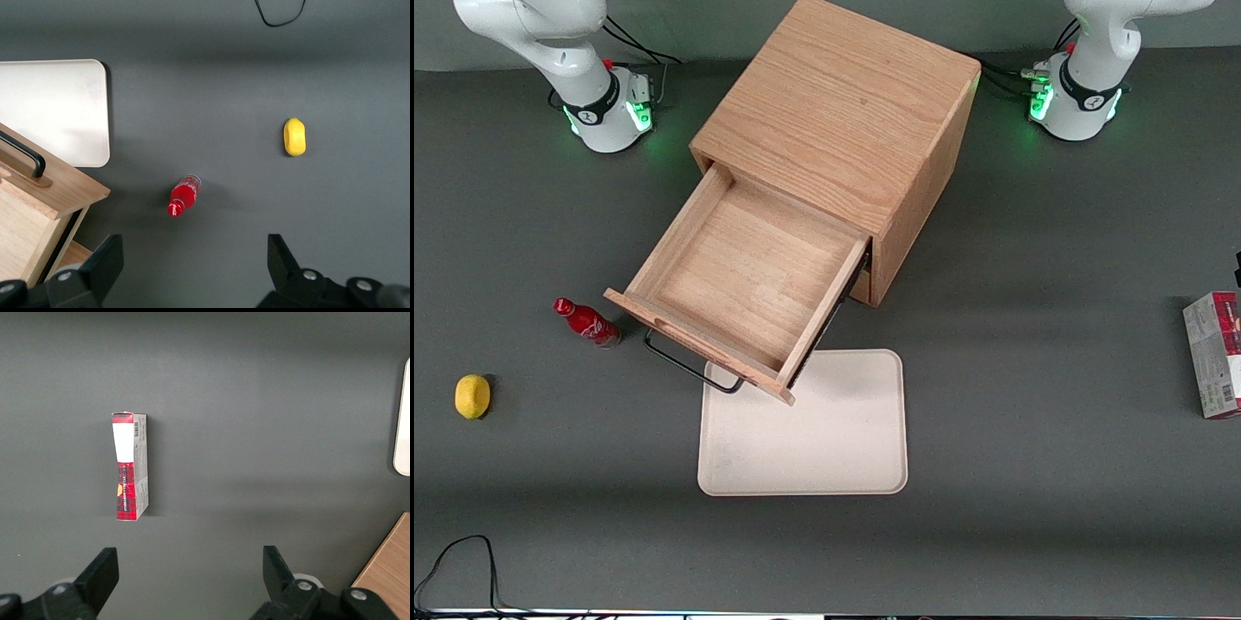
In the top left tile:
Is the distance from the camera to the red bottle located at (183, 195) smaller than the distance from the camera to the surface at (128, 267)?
Yes.
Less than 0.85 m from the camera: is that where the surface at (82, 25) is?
Yes.
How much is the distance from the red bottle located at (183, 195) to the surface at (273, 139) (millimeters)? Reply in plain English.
Between the red bottle located at (183, 195) and the surface at (273, 139), the distance is 262 mm.
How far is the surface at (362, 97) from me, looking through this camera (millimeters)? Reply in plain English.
The depth of the surface at (362, 97) is 569 mm.
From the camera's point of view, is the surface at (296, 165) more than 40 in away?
No.
